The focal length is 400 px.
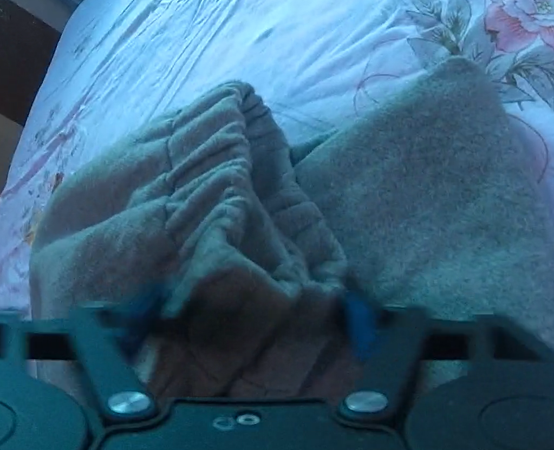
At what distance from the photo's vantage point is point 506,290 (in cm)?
11.8

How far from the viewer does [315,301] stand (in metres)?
0.122

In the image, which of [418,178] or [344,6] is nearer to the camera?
[418,178]

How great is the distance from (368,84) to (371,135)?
0.071 metres

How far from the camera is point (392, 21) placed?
206mm

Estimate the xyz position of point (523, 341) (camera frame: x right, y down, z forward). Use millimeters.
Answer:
(54, 26, 73)

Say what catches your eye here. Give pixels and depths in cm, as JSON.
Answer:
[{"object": "gathered waistband", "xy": [216, 181], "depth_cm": 13.1}, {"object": "pants", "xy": [422, 193], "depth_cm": 14.0}]

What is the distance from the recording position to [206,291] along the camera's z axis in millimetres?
116

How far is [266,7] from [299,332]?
0.943 ft

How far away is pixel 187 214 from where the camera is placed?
13.2cm

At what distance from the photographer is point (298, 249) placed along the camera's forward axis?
13.8cm

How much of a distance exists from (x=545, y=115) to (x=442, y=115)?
4.8cm

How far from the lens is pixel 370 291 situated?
0.442 feet

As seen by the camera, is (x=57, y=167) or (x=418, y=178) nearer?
(x=418, y=178)

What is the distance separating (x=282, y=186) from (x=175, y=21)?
0.391m

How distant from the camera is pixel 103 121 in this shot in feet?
1.586

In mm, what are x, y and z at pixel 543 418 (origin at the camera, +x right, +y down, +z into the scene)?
(44, 32, 49)

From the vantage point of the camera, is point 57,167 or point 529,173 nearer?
point 529,173
